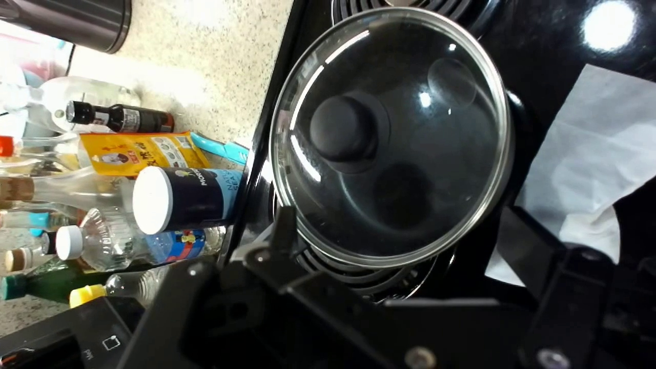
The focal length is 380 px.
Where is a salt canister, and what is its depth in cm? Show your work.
Position in the image: (195, 199)
Edge pixels: (132, 200), (233, 203)
Size in the image = sqrt((233 - 132)**2 + (203 - 200)**2) = 101 px
Actual size ~ 13.0 cm
Distance = focal length * actual size / size in the image = 380 * 13.0 / 101 = 48.9 cm
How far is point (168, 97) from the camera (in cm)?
70.5
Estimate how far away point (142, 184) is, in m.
0.486
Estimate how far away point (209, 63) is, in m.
0.631
